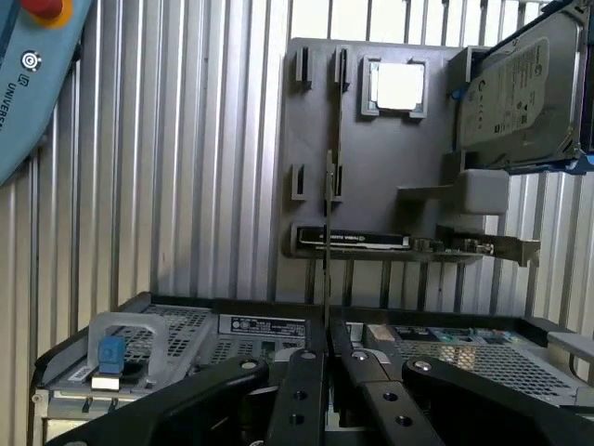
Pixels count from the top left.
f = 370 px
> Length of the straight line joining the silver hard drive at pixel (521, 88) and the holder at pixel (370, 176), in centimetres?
Approx. 14.4 cm
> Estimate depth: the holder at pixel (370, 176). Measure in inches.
Approx. 14.4 in
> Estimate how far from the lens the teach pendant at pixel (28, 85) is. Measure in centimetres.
Approx. 31.5 cm
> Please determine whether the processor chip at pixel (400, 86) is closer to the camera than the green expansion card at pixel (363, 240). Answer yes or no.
No
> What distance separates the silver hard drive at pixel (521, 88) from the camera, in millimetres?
Approx. 269 mm
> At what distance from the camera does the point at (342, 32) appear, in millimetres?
Approx. 364 mm
